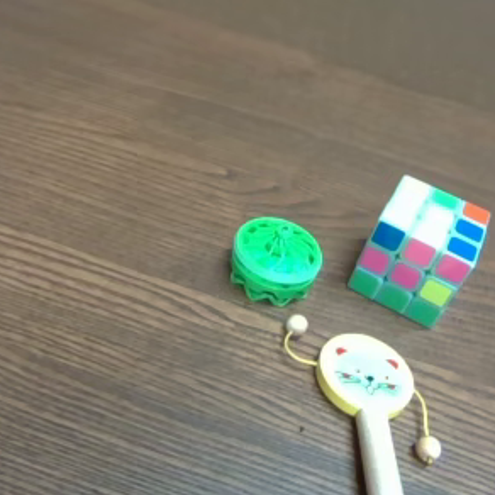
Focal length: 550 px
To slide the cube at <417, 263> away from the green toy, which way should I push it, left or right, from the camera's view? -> right
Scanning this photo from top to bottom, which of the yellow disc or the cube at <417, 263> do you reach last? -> the yellow disc
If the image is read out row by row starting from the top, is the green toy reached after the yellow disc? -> no
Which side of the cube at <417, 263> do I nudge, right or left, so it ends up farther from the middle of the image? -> left
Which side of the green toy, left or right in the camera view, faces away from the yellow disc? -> left
